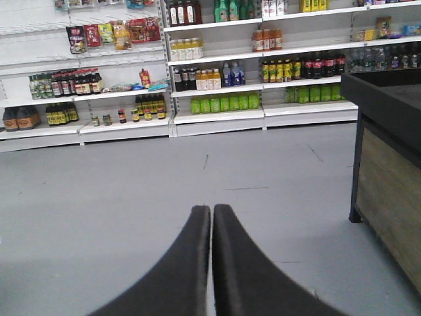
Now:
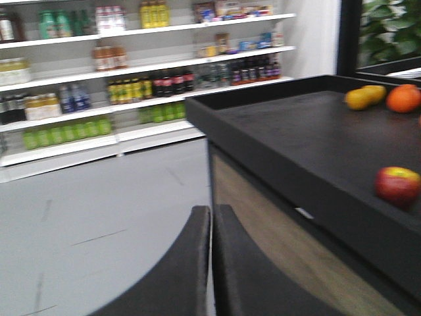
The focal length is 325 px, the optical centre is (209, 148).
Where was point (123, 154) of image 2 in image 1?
[267, 128]
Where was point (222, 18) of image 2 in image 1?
[387, 1]
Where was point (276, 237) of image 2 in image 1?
[420, 202]
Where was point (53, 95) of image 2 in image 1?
[217, 70]
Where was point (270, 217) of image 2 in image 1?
[416, 183]
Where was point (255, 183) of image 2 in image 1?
[406, 152]
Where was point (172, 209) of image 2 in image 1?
[308, 179]
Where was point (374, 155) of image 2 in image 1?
out of view
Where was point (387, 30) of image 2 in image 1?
out of view
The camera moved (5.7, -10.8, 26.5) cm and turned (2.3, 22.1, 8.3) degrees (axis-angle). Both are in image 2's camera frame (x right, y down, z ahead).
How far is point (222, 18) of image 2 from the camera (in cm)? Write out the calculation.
In image 1: (387, 1)
Lens distortion: small
With the camera's turn undone = (387, 1) rotated by (-2.3, -22.1, -8.3) degrees = (227, 18)
Parallax in x = 227 - 222 = 5 px, too small to triangulate
Depth by eye ≈ 300.7 cm
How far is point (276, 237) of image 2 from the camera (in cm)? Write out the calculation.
In image 1: (420, 202)
Lens distortion: small
With the camera's turn undone = (420, 202) rotated by (-2.3, -22.1, -8.3) degrees = (278, 188)
Parallax in y = 188 - 237 = -49 px
Pixels from centre = 188 - 148 = 40 px
Depth = (focal length × move down - pixels from centre × move ahead) / parallax = (325 × (-10.8) - 40 × 26.5) / (-49) = (-3510 - 1060) / (-49) = -4570 / (-49) = 93.3 cm
